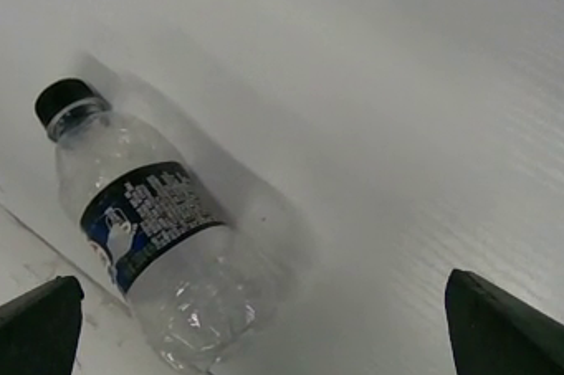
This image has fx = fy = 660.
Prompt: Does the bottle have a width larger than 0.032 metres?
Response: Yes

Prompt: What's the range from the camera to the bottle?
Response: 0.272 metres

